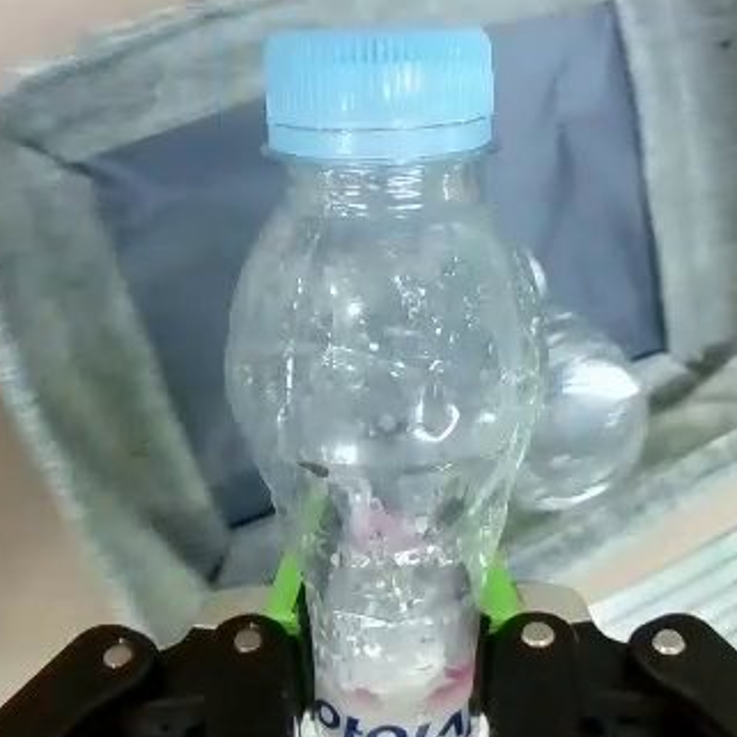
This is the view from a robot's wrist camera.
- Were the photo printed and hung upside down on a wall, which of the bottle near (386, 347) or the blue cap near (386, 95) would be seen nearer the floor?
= the blue cap
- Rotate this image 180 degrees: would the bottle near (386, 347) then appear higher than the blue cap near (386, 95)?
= yes
